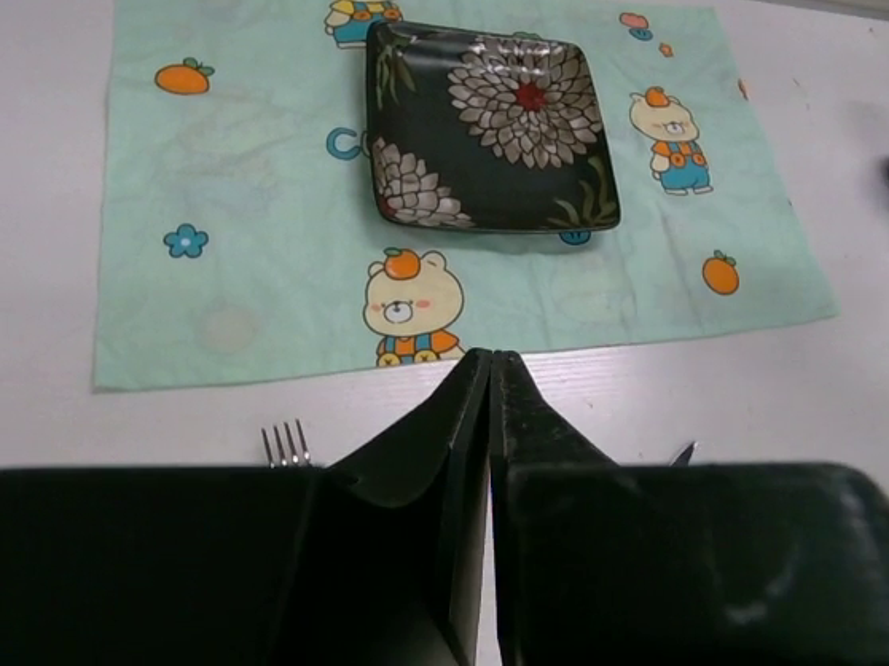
- Because of the placemat seen at (252,266), which side of the frame is the risky lane, right or left?
[a] left [b] right
- [a] left
- If this picture were projected onto a translucent screen, which side would the fork seen at (292,451) be on for someone watching from behind it: left or right?
[a] right [b] left
- [a] right
- Which item needs a wide doorway for the arm to carry it through, the printed bear seen at (411,295) or the plate seen at (486,133)?
[a] the printed bear [b] the plate
- [b] the plate
